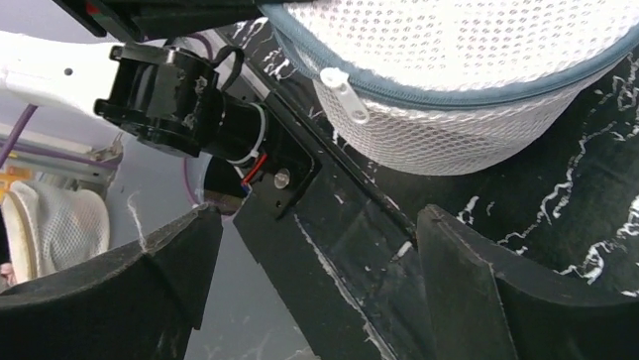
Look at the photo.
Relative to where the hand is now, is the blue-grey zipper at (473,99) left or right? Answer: right
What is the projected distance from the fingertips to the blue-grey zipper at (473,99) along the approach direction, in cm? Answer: 3.2 cm
